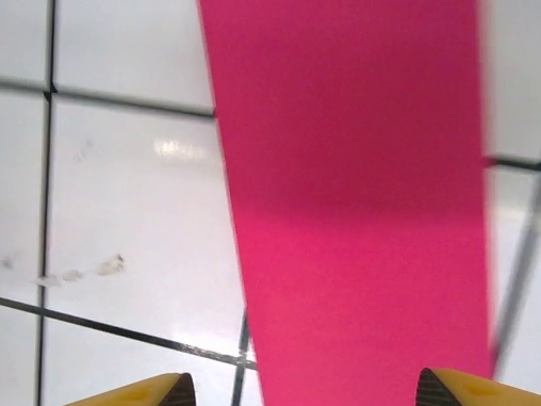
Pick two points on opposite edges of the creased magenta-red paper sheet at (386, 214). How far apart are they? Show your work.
Real size ≈ 9.3 cm
Edges: (235, 221), (484, 210)
Size in the image = √((484 - 235)² + (221 - 210)²) = 249 px
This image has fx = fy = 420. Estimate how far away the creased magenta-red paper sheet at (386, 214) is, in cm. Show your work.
Depth = focal length · real size / size in the image = 420 · 9.3 / 249 = 15.7 cm
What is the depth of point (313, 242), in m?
0.162
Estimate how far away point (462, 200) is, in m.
0.152
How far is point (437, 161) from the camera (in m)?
0.151
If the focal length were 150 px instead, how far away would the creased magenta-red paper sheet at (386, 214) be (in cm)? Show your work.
Depth = focal length · real size / size in the image = 150 · 9.3 / 249 = 5.6 cm
